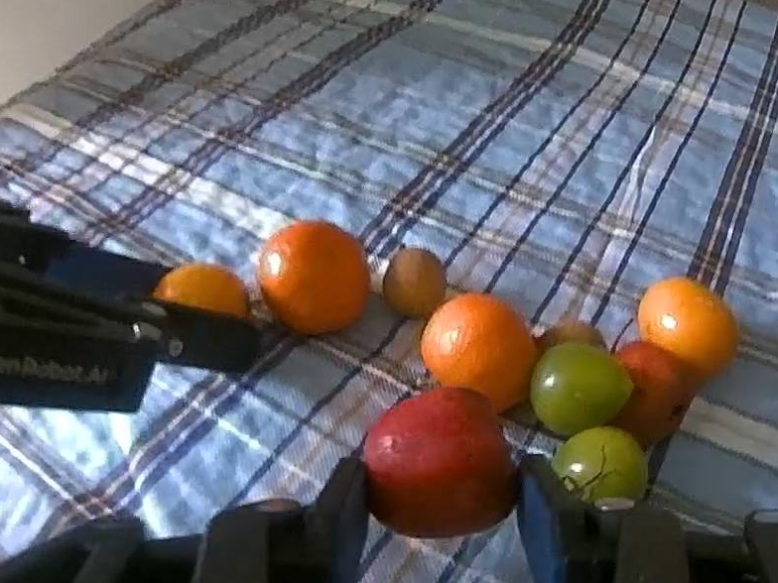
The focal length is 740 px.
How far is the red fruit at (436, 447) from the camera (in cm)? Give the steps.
Real size ≈ 2.8 cm
Edge pixels: (429, 392), (448, 535)
Apparent size = sqrt((448 - 429)^2 + (535 - 392)^2) = 144 px
Depth = focal length * real size / apparent size = 740 * 2.8 / 144 = 14.4 cm
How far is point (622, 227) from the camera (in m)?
0.309
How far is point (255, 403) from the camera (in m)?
0.231
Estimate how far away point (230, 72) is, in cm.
40.9
